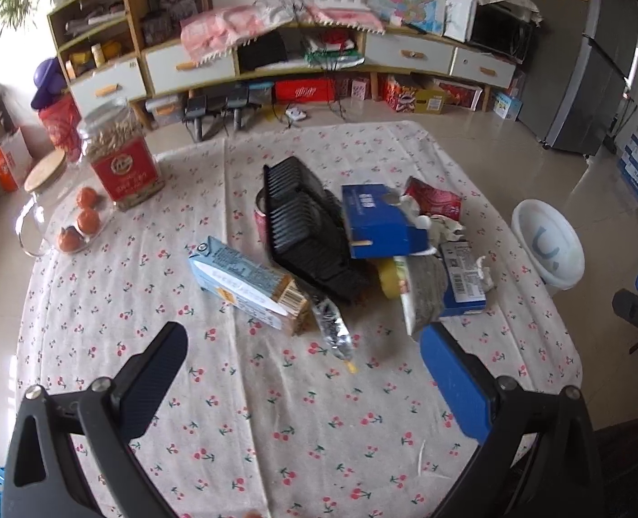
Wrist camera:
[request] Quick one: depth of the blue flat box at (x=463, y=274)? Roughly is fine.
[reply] Approx. 28 cm
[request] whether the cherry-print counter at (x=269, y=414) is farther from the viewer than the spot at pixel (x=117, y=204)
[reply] No
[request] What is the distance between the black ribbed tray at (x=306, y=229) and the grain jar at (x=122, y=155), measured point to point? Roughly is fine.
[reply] Approx. 29 cm
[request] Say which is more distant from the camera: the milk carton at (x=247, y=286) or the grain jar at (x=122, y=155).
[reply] The grain jar
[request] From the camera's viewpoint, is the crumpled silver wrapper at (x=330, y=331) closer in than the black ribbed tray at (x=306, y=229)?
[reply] No
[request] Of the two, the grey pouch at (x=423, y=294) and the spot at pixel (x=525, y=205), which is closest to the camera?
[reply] The grey pouch at (x=423, y=294)
